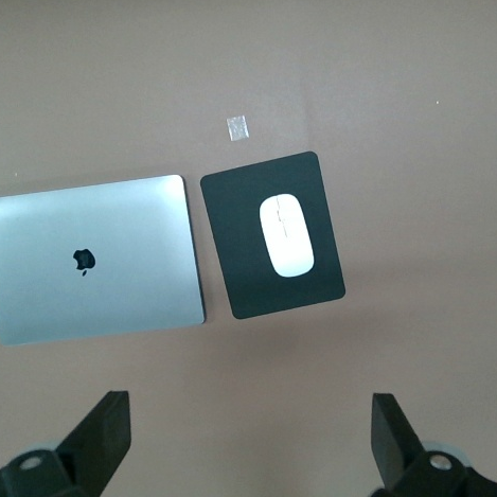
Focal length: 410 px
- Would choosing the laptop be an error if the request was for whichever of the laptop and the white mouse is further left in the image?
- No.
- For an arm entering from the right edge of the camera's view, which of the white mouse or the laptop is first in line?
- The white mouse.
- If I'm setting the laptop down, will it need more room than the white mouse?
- Yes.
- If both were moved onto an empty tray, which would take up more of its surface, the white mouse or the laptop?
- The laptop.
